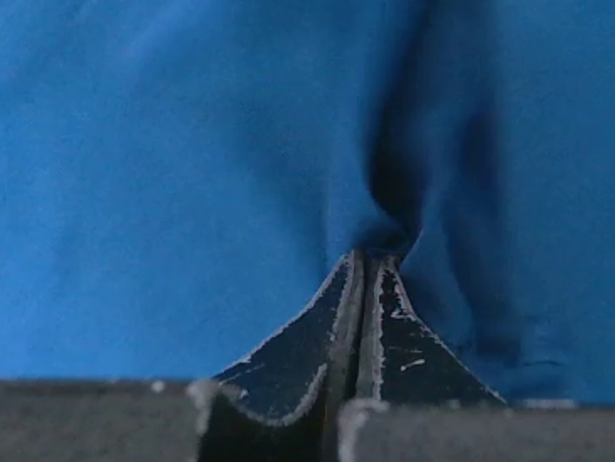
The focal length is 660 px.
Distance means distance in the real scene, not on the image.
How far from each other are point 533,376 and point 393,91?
0.238 feet

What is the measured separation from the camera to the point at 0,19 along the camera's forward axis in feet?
0.666

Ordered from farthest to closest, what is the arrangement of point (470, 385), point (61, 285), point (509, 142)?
point (61, 285) → point (509, 142) → point (470, 385)

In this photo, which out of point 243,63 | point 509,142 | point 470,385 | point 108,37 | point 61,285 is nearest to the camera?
point 470,385

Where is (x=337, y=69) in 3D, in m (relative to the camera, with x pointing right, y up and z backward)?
(0.007, 0.038, -0.155)

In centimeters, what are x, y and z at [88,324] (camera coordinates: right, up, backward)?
(-6.4, -2.7, -20.8)

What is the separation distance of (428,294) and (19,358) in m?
0.142

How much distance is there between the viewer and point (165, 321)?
0.628 feet

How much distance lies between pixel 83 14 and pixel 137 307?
0.274 feet

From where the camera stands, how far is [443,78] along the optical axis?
14.6 cm

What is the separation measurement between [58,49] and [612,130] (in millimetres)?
151

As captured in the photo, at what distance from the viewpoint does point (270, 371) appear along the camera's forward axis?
85mm

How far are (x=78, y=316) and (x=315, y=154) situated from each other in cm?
9.6

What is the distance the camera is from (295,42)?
0.159 m

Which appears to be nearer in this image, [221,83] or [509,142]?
[509,142]

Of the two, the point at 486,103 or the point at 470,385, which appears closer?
the point at 470,385

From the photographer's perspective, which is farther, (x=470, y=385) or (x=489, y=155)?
(x=489, y=155)

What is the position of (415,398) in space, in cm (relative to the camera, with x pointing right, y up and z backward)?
(1.2, -1.9, -7.5)

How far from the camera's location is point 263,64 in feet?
0.537

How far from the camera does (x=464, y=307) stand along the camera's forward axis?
0.149m

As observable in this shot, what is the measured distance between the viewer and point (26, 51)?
0.652 ft

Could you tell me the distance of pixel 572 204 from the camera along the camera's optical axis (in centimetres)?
13.9

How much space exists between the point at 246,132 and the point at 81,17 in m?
0.062
